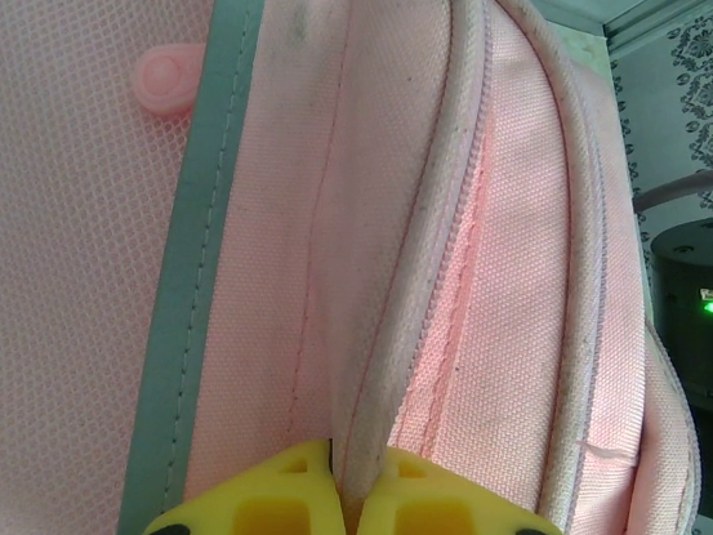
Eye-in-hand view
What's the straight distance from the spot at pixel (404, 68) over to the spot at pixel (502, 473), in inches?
3.2 inches
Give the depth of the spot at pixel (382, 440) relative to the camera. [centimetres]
7.8 centimetres
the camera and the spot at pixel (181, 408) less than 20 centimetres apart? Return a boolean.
True
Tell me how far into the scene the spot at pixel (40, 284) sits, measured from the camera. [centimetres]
13.1 centimetres
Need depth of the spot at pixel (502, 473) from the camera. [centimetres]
10.1 centimetres
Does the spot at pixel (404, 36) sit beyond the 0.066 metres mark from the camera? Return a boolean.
True
